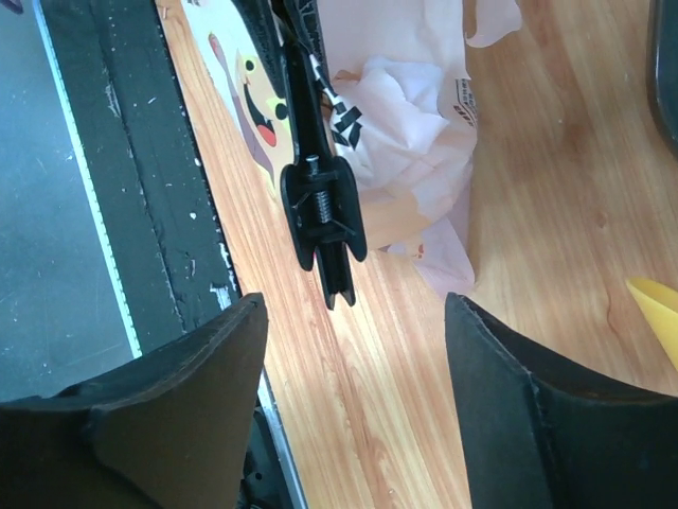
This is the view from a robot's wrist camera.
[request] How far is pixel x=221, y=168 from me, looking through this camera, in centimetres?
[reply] 36.9 cm.
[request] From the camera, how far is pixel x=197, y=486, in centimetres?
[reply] 9.0 cm.
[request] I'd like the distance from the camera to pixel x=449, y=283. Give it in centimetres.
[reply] 29.8 cm.
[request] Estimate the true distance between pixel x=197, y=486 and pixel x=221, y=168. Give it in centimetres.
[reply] 30.9 cm.
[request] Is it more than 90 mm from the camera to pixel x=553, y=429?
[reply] Nope.
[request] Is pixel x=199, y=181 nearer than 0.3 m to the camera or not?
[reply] Nope.
